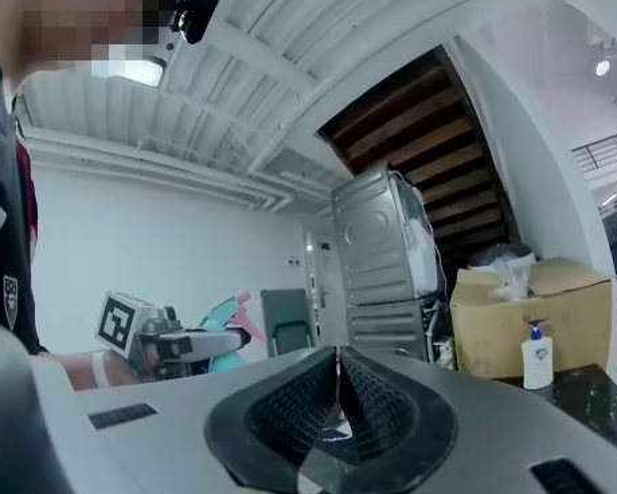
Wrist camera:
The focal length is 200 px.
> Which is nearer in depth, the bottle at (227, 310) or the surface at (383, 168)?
the bottle at (227, 310)
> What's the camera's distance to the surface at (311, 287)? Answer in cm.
293.1 centimetres
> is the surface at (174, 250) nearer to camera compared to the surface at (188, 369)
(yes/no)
no
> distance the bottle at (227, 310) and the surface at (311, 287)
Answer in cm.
271.6 centimetres
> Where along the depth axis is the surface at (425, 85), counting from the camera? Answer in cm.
115.8 centimetres
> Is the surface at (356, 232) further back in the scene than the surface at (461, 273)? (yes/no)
yes
